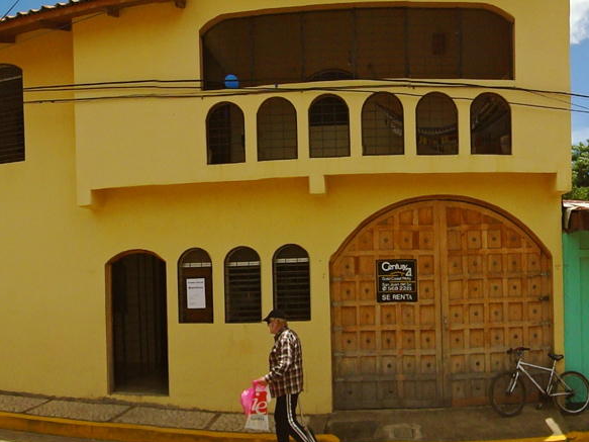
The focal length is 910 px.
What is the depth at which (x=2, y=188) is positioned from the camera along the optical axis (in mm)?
12675

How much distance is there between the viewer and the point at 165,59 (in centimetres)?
1107

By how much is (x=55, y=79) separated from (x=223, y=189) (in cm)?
287

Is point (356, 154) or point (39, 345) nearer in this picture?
point (356, 154)

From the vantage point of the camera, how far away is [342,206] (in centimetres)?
1086

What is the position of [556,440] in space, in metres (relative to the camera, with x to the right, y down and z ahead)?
(2.78, 2.32, 9.51)

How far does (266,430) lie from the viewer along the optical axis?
905 centimetres

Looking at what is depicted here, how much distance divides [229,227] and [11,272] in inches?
133

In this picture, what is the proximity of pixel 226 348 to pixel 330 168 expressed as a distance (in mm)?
2598

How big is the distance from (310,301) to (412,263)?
4.30 feet

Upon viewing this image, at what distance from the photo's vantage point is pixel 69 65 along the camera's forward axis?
474 inches

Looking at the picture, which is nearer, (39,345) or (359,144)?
(359,144)

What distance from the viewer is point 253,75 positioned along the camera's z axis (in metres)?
11.2

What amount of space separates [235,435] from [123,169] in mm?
3526

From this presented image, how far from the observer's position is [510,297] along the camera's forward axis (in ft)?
35.9

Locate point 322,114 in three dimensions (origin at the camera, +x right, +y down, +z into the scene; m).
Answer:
(0.36, -1.31, 11.11)

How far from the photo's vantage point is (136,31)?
11258 mm

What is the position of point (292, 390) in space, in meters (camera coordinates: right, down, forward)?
(0.00, 1.61, 8.75)

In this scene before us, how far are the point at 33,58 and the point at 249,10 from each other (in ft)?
11.0

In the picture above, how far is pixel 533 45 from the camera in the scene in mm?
10554
